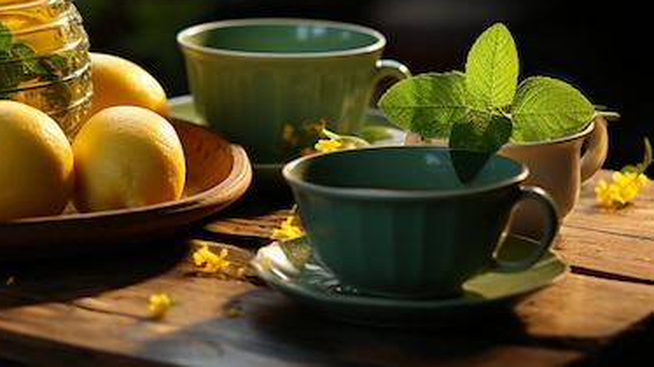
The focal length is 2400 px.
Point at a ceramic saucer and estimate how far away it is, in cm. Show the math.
Position in the image: (399, 310)
Opposite edges: (259, 275), (563, 275)
Span in the image = 563 - 259 = 304 px
True span ≈ 14.8 cm
Distance = focal length × true span / span in the image = 2400 × 14.8 / 304 = 116.8 cm
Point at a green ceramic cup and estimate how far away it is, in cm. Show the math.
Position in the image: (415, 215)
Opposite edges: (299, 212), (558, 222)
Span in the image = √((558 - 299)² + (222 - 212)²) = 259 px
True span ≈ 12.5 cm
Distance = focal length × true span / span in the image = 2400 × 12.5 / 259 = 115.8 cm
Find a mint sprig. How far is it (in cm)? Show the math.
Position in the image: (487, 100)
Opposite edges: (378, 100), (591, 103)
Span in the image = √((591 - 378)² + (103 - 100)²) = 213 px
True span ≈ 11.3 cm
Distance = focal length × true span / span in the image = 2400 × 11.3 / 213 = 127.3 cm
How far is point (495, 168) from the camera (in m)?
1.197
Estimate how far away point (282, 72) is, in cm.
140.7
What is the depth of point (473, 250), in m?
1.148
